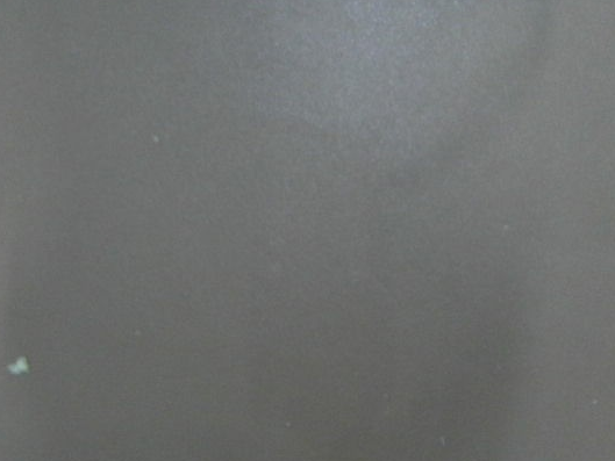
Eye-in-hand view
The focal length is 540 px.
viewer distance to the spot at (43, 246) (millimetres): 164
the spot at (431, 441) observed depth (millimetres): 174
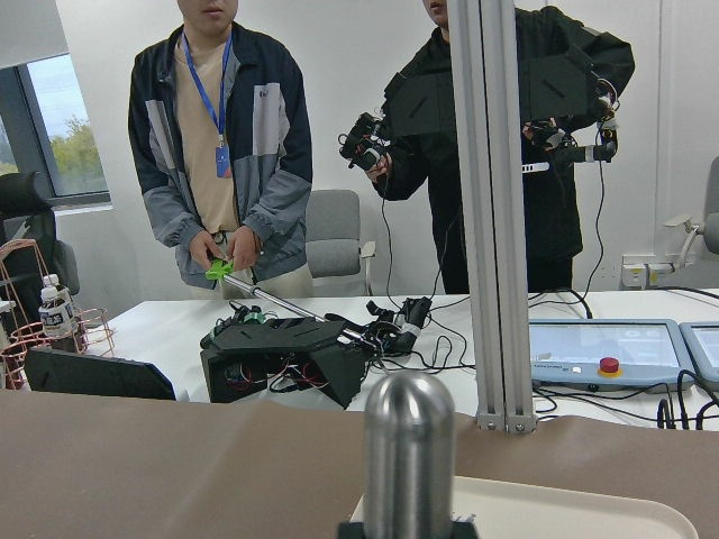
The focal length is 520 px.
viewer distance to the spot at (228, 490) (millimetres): 603
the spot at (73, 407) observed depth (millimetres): 849
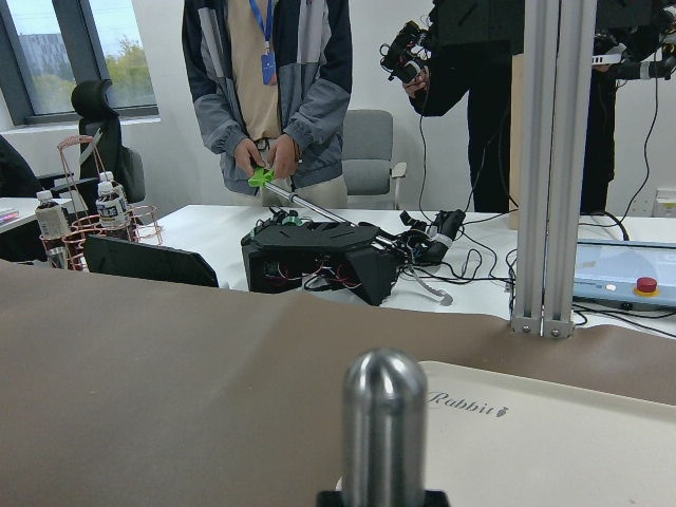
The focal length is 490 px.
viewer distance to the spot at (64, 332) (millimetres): 750
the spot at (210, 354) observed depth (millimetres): 647
